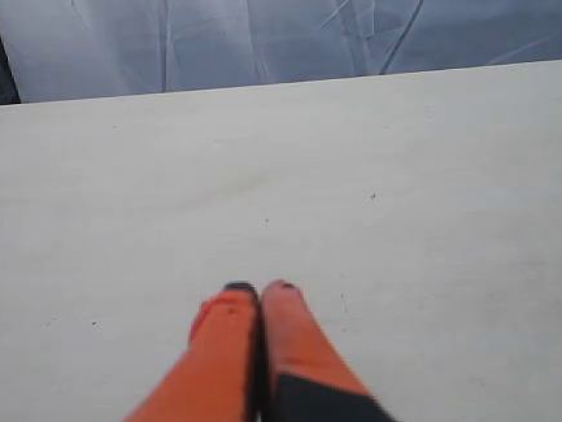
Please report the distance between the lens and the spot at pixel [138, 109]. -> Roughly 66.0 cm from the viewpoint.
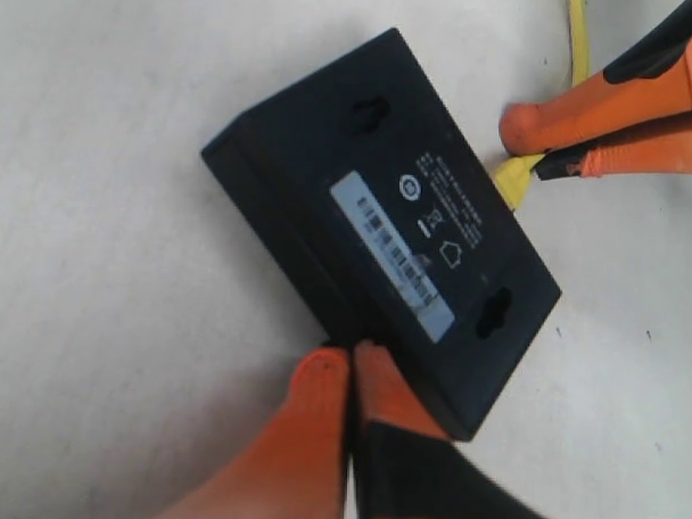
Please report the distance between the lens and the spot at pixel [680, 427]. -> Roughly 21.4 cm from the viewpoint.
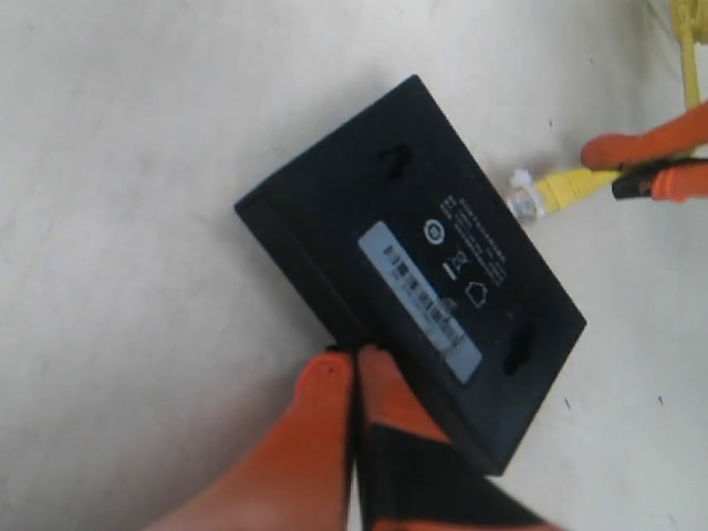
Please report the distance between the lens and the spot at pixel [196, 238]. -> Roughly 11.3 cm from the viewpoint.
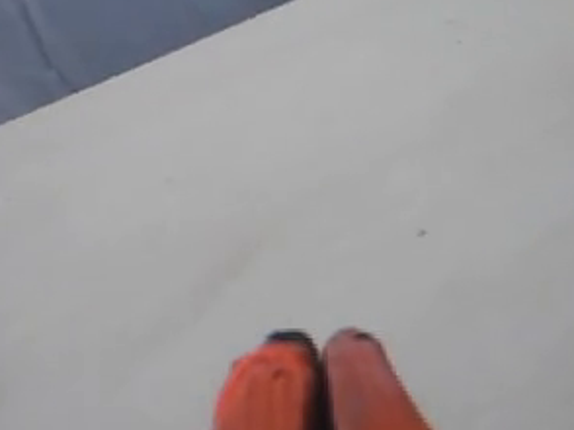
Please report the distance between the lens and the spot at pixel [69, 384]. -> Roughly 51.5 cm from the viewpoint.
